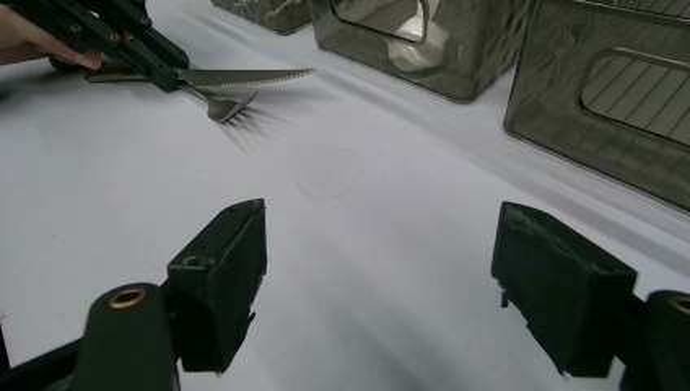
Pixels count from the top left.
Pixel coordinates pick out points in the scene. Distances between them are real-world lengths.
How far off is the point at (28, 147) from the point at (630, 220)?

~386 mm

How far off is the point at (628, 87) from the point at (283, 165)?

~213 mm

How far off is the point at (430, 336) from the point at (199, 38)?

~351 mm

Tell me which of the point at (26, 240) and the point at (28, 147) sits nearer to the lens.

The closer one is the point at (26, 240).

From the camera's point of view, how much farther is the point at (628, 87) than the point at (630, 220)?

Close to 58 mm.

Would the point at (430, 336) be more than 300 mm from the camera in this shot?

no

Which of the point at (199, 38) or the point at (283, 165) is the shorter distance from the camera?

The nearer one is the point at (283, 165).

